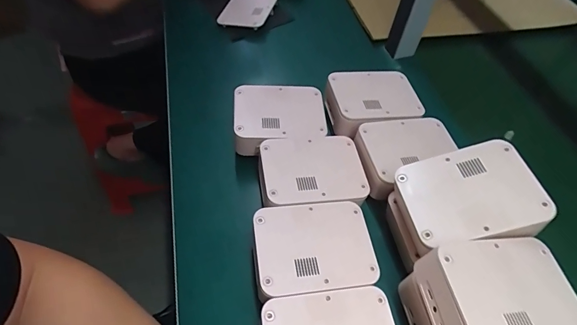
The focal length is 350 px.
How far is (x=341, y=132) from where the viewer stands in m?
0.485

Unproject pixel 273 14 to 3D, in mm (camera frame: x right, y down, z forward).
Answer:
(-30, -297, 697)

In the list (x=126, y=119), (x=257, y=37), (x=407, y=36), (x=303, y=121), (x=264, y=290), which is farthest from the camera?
(x=126, y=119)

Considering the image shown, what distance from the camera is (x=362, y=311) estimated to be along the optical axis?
0.341 meters

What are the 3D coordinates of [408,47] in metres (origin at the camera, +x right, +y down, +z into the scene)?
(0.212, -0.203, 0.613)

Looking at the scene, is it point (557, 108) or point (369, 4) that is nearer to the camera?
point (557, 108)

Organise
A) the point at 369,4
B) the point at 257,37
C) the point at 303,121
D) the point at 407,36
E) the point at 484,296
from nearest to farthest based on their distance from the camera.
the point at 484,296 → the point at 303,121 → the point at 407,36 → the point at 257,37 → the point at 369,4

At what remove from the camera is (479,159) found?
0.367 meters

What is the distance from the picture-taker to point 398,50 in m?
0.616

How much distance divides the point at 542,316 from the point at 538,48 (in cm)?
60.7

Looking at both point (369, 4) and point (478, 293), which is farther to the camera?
point (369, 4)

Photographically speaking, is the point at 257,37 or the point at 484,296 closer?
the point at 484,296

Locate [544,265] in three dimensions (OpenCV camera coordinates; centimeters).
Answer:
(23.8, 9.5, 32.2)

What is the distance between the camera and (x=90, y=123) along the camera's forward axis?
100.5 centimetres

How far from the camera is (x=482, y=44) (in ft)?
2.213

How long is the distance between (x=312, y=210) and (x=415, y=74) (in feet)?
1.189

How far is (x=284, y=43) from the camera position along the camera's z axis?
733 mm

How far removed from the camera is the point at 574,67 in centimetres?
67.4

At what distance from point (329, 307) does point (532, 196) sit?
22.3cm

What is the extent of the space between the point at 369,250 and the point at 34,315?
12.28 inches

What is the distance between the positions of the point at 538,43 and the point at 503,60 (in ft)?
0.349

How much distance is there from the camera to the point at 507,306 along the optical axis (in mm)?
287

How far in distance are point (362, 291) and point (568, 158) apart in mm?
418
